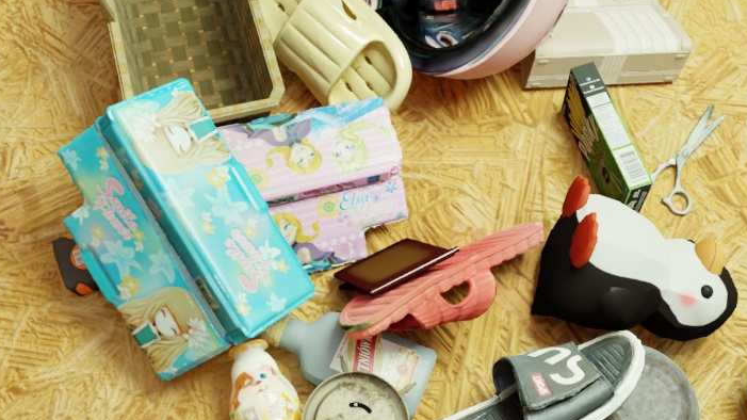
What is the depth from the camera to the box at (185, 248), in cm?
84.8
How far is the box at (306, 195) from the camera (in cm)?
93.3
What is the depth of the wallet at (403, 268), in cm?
91.7
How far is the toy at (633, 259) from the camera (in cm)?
94.8
